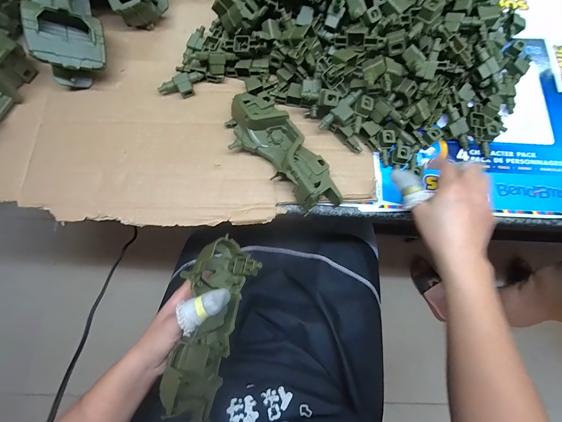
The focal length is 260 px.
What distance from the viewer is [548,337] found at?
1183 millimetres

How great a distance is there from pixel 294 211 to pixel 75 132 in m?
0.314

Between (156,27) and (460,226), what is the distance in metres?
0.493

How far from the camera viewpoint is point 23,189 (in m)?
0.348

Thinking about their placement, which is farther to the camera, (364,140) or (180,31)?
(180,31)

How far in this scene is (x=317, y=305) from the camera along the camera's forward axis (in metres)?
0.429

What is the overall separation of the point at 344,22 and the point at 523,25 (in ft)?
0.995

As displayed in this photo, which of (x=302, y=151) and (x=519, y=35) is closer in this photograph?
(x=302, y=151)

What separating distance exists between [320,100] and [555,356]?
5.385 feet

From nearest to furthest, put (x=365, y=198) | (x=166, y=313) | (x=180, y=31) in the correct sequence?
1. (x=166, y=313)
2. (x=365, y=198)
3. (x=180, y=31)

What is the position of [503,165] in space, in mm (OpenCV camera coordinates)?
(312, -64, 357)

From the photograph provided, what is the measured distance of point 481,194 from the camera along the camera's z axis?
27.1cm

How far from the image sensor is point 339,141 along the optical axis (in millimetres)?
360

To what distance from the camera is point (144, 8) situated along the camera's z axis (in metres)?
0.365

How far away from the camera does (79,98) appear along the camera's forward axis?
14.80 inches

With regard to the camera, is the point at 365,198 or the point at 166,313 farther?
the point at 365,198

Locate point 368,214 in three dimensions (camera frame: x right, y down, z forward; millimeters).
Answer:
(115, 4, 342)

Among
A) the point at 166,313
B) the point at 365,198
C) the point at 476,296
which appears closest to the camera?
the point at 476,296

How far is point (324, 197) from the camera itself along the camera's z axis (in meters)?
0.337

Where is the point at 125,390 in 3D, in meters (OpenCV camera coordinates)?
(-0.164, 0.189, 0.286)

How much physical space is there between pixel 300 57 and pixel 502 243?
3.559ft

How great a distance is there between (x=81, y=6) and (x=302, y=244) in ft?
1.566

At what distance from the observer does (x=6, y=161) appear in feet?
1.156
